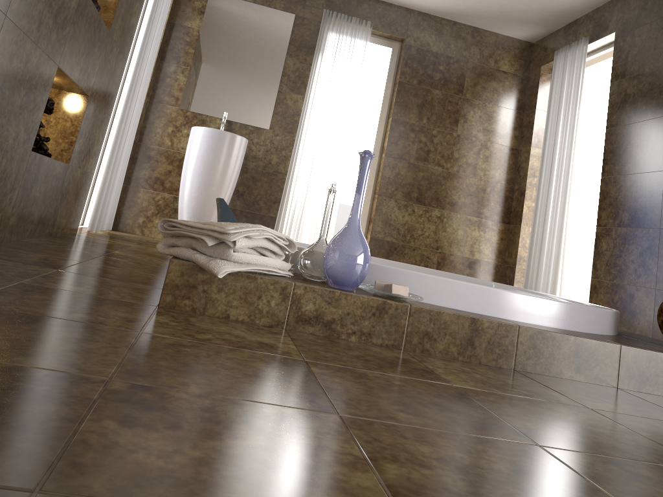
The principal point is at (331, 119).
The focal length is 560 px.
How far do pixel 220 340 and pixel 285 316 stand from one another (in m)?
0.33

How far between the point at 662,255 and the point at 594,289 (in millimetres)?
635

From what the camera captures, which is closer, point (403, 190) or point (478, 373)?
point (478, 373)

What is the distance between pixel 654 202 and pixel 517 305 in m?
2.21

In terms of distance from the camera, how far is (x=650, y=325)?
129 inches

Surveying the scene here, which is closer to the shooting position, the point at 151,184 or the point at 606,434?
the point at 606,434

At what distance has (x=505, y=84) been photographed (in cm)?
533

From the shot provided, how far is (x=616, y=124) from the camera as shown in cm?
398

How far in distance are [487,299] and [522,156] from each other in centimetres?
366

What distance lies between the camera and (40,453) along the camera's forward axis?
529 millimetres

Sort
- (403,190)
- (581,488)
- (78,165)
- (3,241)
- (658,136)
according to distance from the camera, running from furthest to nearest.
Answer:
(403,190)
(658,136)
(78,165)
(3,241)
(581,488)

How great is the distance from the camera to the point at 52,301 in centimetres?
123

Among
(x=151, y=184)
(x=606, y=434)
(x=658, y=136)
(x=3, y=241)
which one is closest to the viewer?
(x=606, y=434)

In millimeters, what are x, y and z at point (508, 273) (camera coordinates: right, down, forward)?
(1556, 1350, 4918)

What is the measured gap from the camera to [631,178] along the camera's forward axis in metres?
3.71

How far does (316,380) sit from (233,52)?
4.06 m

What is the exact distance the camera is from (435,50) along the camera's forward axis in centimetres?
524

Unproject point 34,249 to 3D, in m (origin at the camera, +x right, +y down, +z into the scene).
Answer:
(-1.11, 0.49, 2.10)

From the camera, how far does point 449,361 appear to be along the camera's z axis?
1507 millimetres

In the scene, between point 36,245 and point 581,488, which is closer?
point 581,488

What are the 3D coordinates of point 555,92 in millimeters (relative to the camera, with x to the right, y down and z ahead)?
(1915, -236, 4777)

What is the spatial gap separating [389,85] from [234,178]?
5.69 feet

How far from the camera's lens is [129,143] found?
396 centimetres
